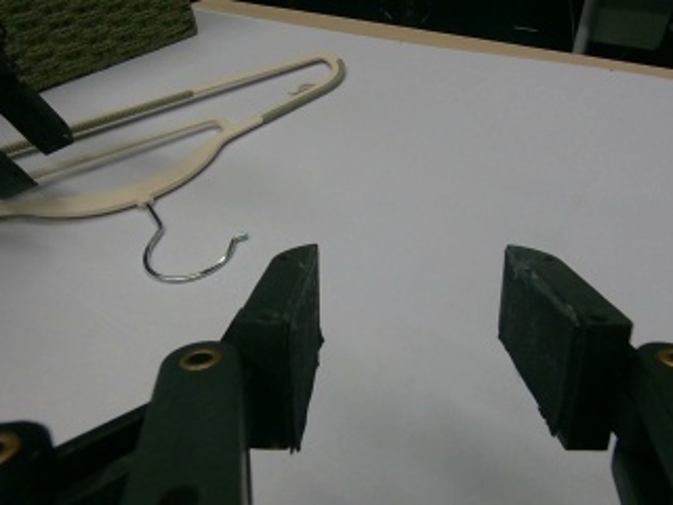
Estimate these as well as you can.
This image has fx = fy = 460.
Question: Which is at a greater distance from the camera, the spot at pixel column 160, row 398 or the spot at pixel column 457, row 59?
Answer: the spot at pixel column 457, row 59

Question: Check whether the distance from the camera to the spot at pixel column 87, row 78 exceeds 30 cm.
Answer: yes

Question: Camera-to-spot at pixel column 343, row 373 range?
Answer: 19 cm

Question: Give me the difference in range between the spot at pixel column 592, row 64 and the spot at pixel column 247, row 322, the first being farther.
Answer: 32 cm

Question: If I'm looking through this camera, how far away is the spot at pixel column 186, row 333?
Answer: 21 cm

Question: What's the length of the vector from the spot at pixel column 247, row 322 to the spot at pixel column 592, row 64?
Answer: 44 cm

